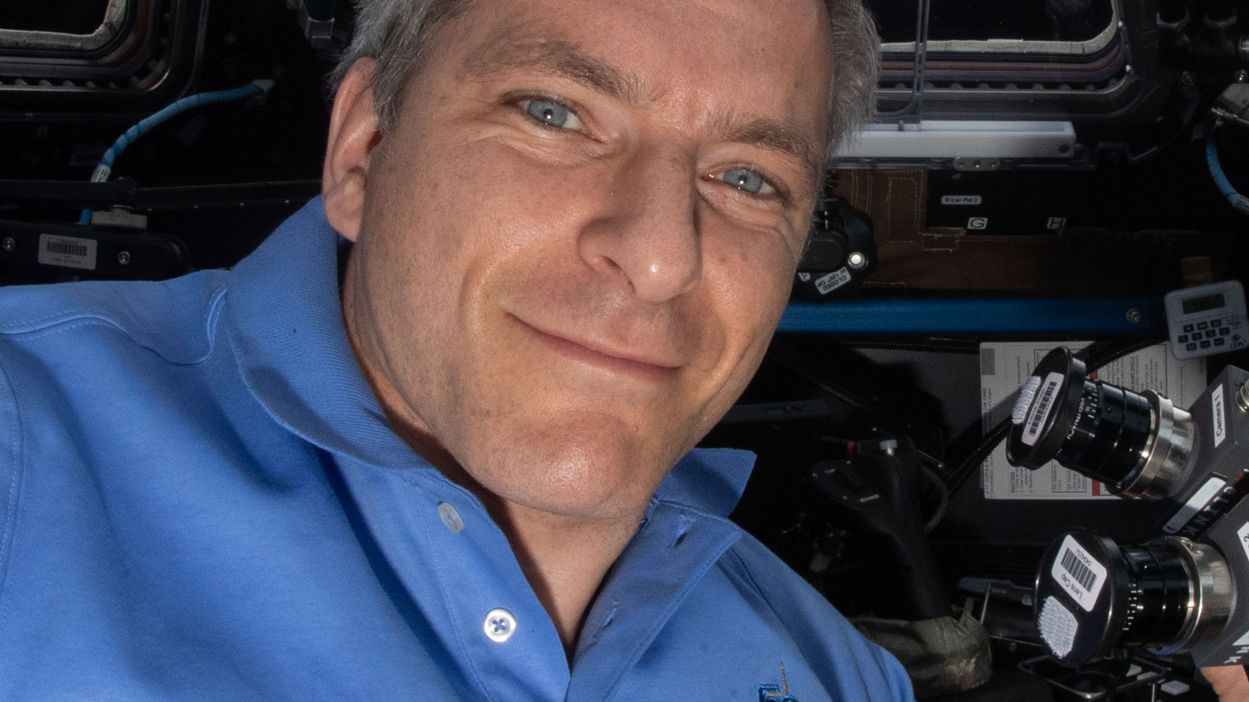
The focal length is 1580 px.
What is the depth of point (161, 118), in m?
1.310
